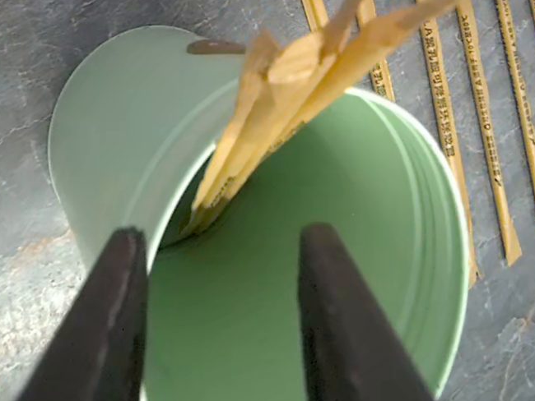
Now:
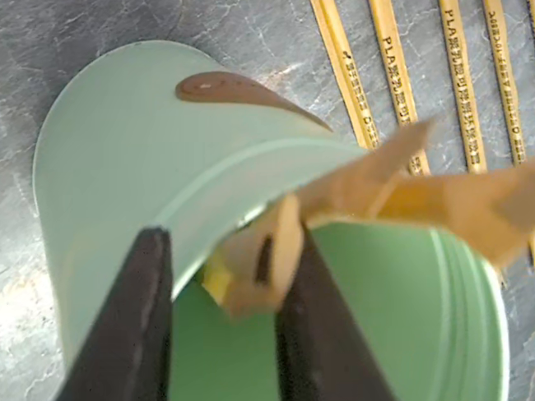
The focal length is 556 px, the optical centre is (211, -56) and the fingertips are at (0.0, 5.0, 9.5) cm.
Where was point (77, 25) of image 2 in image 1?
[92, 8]
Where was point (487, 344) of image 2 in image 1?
[452, 262]
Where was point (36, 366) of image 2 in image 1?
[44, 326]
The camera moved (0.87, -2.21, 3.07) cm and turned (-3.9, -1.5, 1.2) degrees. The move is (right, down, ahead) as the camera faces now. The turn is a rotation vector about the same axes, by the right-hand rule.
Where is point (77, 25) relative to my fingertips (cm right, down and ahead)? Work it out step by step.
Match in image 1: (92, 8)
Lens distortion: small
Without the rotation = (92, 8) rotated by (3.9, 1.5, -1.2) degrees = (109, -28)
Disparity in y = -28 − 25 = -53 px
Pixels from centre = -28 − (-56) = 28 px
Depth = (focal length × move down − pixels from centre × move ahead) / disparity = (556 × (-2.21) − 28 × 3.07) / (-53) = (-1228.76 − 85.96) / (-53) = -1314.72 / (-53) = 24.8 cm
Right of the camera ≈ -6.0 cm
Down from the camera ≈ 3.4 cm
From the fingertips = (right, down, depth) − fingertips = (-6.0, 3.4, 24.8) − (0.0, 5.0, 9.5) = (-6.0, -1.6, 15.3) cm
Between the fingers? no
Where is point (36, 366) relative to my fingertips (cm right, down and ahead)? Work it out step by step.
Match in image 1: (44, 326)
Lens distortion: small
Without the rotation = (44, 326) rotated by (3.9, 1.5, -1.2) degrees = (74, 273)
Disparity in y = 273 − 366 = -93 px
Pixels from centre = 273 − (-56) = 329 px
Depth = (focal length × move down − pixels from centre × move ahead) / disparity = (556 × (-2.21) − 329 × 3.07) / (-93) = (-1228.76 − 1010.03) / (-93) = -2238.79 / (-93) = 24.1 cm
Right of the camera ≈ -7.6 cm
Down from the camera ≈ 17.2 cm
From the fingertips = (right, down, depth) − fingertips = (-7.6, 17.2, 24.1) − (0.0, 5.0, 9.5) = (-7.6, 12.2, 14.6) cm
Between the fingers? no
